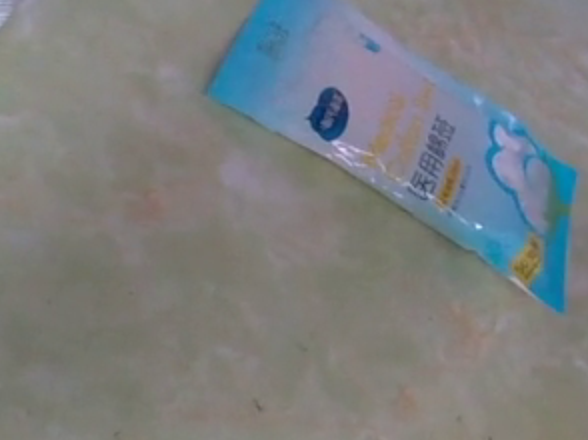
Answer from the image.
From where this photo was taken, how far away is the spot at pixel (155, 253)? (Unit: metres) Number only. 0.269
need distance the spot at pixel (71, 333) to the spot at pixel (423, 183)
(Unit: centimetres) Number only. 15.8
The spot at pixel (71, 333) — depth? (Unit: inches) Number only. 9.5
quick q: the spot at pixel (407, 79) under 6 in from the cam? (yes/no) no
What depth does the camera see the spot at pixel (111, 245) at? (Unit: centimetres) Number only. 26.1
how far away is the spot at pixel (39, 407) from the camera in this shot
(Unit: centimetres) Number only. 22.6
